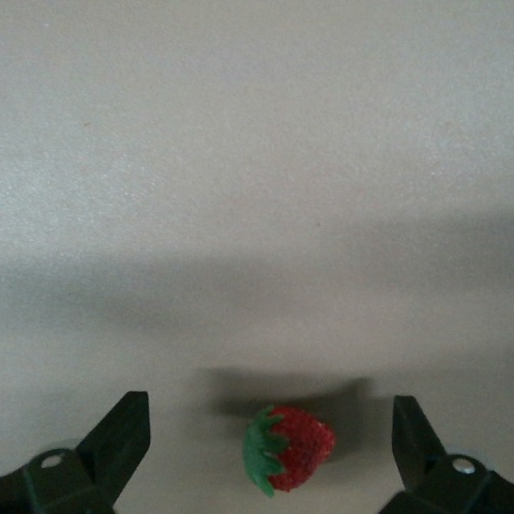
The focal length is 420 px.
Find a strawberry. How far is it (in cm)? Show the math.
Location: (288, 443)
Edges: (253, 481), (310, 415)
Span in the image = sqrt((310 - 253)**2 + (481 - 415)**2) = 87 px
Physical span ~ 3.2 cm
Depth = focal length * physical span / span in the image = 420 * 3.2 / 87 = 15.4 cm
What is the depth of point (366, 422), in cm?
17.2
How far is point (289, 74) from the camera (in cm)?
15.9
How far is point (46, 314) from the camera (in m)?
0.170
